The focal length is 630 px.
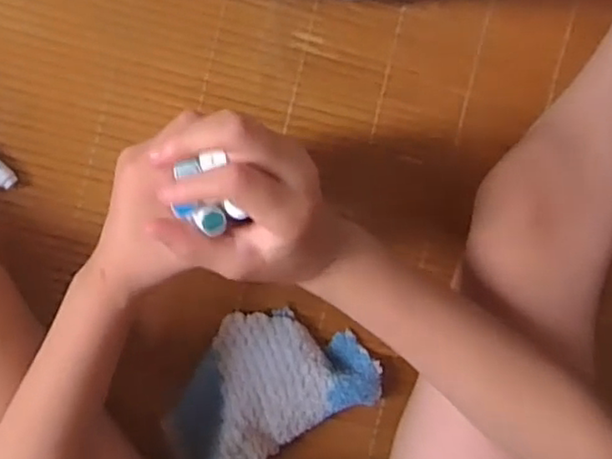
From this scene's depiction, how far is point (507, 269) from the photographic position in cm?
37.7

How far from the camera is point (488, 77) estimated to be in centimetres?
46.2

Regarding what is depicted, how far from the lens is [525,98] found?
46.8 centimetres

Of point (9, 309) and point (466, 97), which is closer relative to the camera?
point (9, 309)

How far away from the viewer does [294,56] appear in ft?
1.41

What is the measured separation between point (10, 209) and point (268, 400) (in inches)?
8.18

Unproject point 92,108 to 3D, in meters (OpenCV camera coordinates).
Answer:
(-0.139, -0.079, 0.399)

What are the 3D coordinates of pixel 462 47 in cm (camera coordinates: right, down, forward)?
(10.6, -12.5, 45.8)

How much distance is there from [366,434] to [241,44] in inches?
11.12

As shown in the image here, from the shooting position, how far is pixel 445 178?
1.515 ft

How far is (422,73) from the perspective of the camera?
0.45 metres

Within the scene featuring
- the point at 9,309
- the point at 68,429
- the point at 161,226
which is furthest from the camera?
the point at 9,309

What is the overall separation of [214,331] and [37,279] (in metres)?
0.12

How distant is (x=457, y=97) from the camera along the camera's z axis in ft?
1.50

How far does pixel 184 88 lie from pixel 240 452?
0.24m

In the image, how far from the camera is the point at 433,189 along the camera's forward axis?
45.9cm

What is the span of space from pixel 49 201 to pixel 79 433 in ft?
0.51

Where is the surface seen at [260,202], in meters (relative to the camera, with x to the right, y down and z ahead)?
(-0.019, -0.011, 0.257)

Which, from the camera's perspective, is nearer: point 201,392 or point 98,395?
point 98,395

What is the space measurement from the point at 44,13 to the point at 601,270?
36.8 cm

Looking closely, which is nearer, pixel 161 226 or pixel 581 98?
pixel 161 226

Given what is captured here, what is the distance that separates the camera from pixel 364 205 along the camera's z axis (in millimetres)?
447

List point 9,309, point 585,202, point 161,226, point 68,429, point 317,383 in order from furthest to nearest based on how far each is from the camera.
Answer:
point 317,383
point 585,202
point 9,309
point 68,429
point 161,226
